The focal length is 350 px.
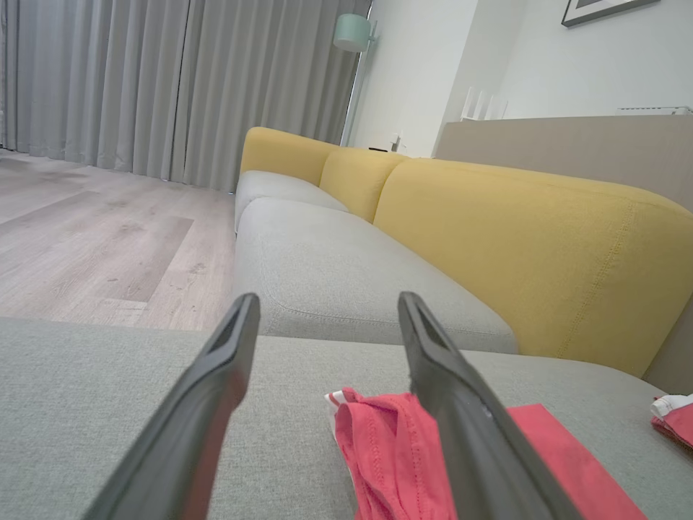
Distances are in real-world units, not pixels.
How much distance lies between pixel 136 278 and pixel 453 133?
1.556 m

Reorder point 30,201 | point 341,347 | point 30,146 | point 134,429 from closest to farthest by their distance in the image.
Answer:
point 134,429, point 341,347, point 30,201, point 30,146

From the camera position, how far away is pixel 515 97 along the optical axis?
1.765m

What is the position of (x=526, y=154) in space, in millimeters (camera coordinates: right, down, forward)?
(644, -376, 1309)

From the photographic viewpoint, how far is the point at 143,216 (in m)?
1.964

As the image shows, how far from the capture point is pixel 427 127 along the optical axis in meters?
2.000

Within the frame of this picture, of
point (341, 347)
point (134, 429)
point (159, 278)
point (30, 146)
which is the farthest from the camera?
point (30, 146)

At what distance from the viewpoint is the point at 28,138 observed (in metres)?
2.797

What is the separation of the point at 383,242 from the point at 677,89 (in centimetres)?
101.3

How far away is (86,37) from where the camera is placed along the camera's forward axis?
108.25 inches

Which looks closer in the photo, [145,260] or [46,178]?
[145,260]

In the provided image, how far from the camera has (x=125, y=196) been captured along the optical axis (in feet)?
7.544

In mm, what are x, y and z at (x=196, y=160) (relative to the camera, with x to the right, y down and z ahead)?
(-1410, -934, 3268)

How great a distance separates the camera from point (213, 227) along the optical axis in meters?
2.119

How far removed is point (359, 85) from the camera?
330.9 centimetres

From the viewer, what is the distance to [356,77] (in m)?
3.476

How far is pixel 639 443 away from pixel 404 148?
2055 millimetres

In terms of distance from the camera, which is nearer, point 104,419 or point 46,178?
point 104,419

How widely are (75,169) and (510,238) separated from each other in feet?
10.675

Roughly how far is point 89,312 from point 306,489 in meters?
1.036

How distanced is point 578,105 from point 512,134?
1.018 feet

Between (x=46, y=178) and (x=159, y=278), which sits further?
(x=46, y=178)

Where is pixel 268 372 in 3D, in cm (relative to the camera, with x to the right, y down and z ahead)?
(-7.4, 10.7, 32.7)
